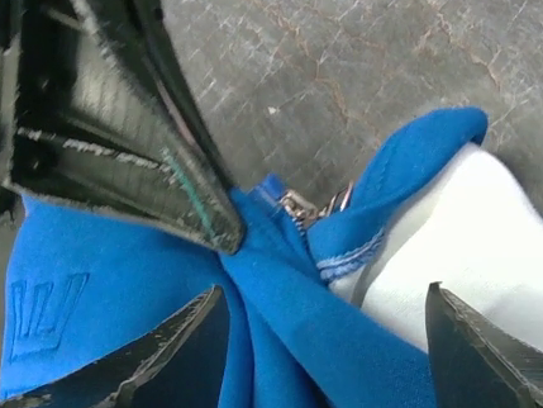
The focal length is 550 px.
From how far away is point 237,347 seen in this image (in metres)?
0.184

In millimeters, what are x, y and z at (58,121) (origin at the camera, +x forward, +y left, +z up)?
(192, 70, 27)

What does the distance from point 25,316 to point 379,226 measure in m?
0.151

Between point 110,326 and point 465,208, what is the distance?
0.426 ft

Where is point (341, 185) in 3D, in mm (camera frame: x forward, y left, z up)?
(229, -30, 8)

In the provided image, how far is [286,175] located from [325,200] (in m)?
0.025

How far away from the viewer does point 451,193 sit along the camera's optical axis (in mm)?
173

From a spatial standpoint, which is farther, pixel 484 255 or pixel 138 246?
pixel 138 246

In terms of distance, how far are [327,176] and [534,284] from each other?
0.103 metres

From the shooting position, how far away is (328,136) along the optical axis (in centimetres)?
24.1

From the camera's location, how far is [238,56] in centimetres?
28.7

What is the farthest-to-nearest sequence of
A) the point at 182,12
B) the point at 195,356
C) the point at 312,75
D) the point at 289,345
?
the point at 182,12, the point at 312,75, the point at 289,345, the point at 195,356

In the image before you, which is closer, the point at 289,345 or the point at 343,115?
the point at 289,345

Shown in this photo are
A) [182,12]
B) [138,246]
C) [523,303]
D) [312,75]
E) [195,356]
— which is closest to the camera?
[195,356]

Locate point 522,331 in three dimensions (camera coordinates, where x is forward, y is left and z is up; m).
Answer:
(0.149, -0.072, -0.037)

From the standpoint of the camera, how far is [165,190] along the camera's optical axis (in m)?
0.194

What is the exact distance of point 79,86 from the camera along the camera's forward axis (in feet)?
0.609

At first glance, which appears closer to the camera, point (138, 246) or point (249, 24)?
point (138, 246)

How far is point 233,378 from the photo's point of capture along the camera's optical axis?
0.581ft

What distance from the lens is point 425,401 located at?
14.5 centimetres

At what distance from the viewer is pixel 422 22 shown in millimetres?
234

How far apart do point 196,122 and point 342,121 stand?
7.2 centimetres

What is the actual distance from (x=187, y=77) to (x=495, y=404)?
0.254 m
